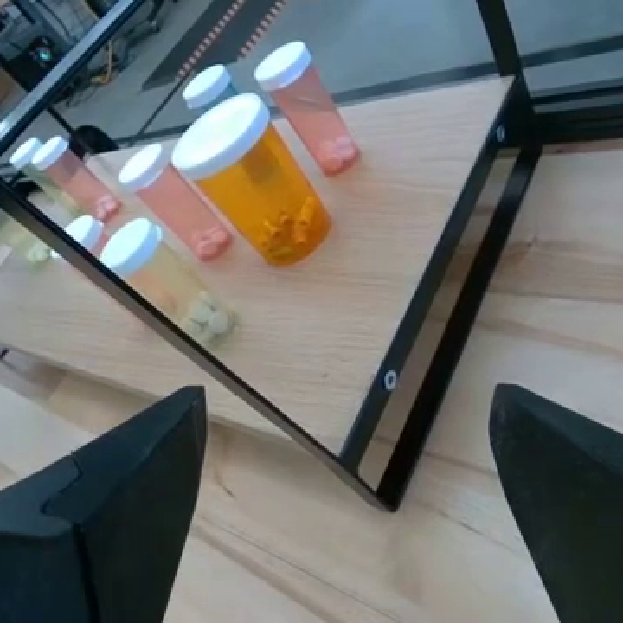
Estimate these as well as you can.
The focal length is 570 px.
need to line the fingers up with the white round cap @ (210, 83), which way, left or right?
Left

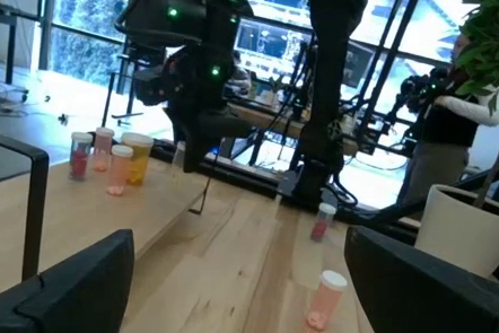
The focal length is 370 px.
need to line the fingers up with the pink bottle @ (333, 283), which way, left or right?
Right

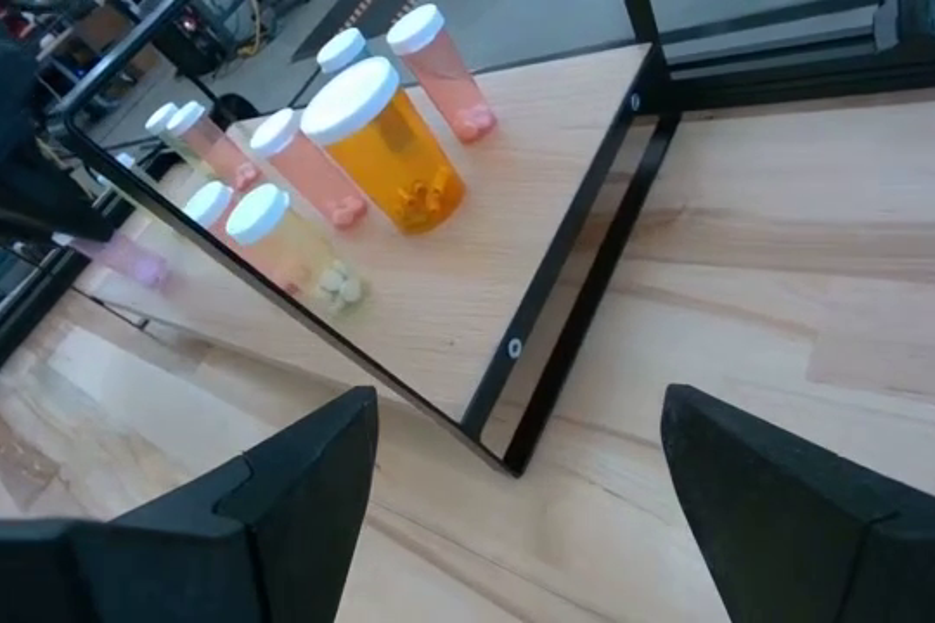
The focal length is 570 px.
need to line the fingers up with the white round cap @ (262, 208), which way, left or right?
Left

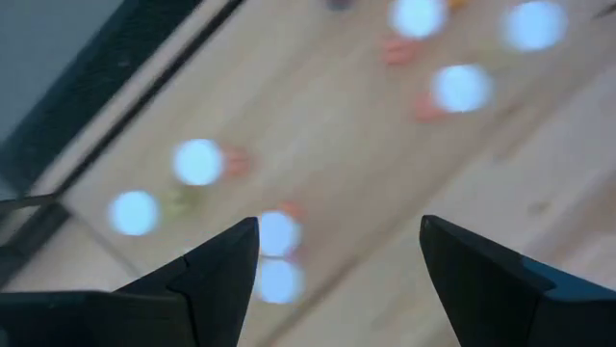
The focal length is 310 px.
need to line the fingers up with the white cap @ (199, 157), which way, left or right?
Left

